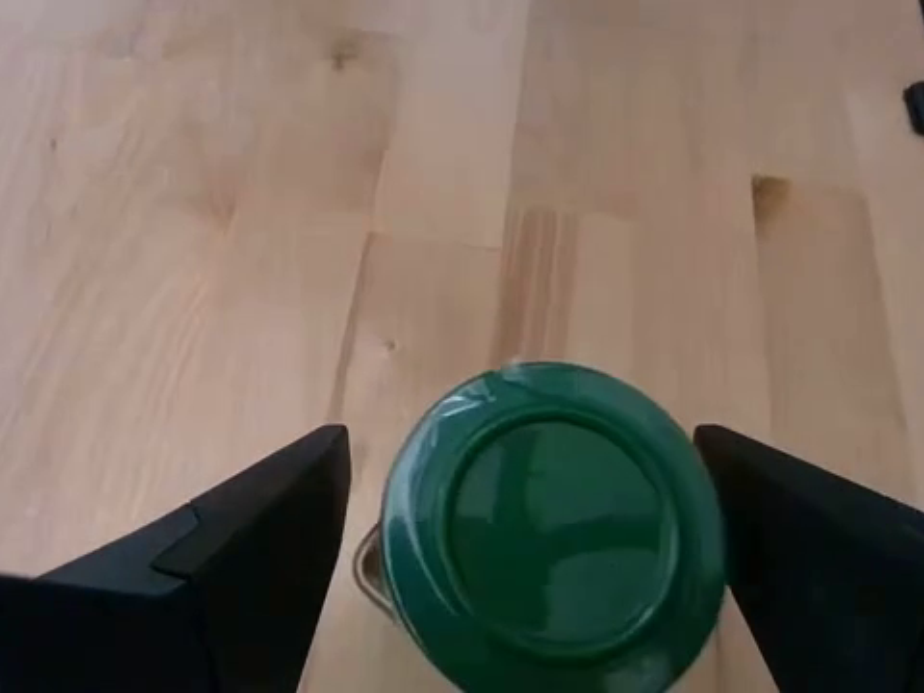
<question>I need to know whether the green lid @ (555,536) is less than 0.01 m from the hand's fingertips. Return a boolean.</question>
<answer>False</answer>
